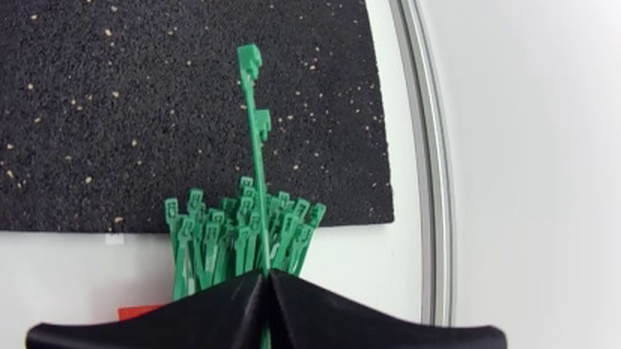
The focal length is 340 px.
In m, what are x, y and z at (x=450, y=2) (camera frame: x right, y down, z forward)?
(0.238, -0.282, 0.481)

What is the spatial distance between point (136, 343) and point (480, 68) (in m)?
0.53

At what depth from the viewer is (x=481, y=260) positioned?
431mm

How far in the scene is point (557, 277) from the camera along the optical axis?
1.114ft

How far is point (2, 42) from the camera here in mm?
174

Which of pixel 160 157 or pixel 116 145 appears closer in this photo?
pixel 116 145

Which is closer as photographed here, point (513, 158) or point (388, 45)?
point (513, 158)

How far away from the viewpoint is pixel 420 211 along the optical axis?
46.8 centimetres

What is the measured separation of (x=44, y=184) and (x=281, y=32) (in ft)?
0.90

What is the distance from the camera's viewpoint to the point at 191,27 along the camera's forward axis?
28.3 centimetres

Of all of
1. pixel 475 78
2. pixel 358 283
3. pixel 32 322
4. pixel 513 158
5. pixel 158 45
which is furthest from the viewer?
pixel 475 78

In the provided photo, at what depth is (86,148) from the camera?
8.51 inches

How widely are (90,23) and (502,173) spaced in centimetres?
50.4

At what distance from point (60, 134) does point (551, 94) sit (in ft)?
1.75

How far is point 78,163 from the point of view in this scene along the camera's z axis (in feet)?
0.69

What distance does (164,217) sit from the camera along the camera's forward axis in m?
0.25

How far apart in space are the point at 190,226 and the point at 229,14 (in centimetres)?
22.7

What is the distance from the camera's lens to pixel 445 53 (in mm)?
494

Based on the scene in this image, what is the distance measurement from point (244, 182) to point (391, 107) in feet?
1.01

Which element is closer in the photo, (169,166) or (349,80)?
(169,166)

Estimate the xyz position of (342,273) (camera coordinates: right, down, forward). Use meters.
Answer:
(0.036, 0.107, 0.363)

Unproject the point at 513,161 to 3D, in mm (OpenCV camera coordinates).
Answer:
(278, -19, 407)

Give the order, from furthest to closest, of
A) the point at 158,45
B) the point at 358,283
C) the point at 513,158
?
1. the point at 513,158
2. the point at 358,283
3. the point at 158,45
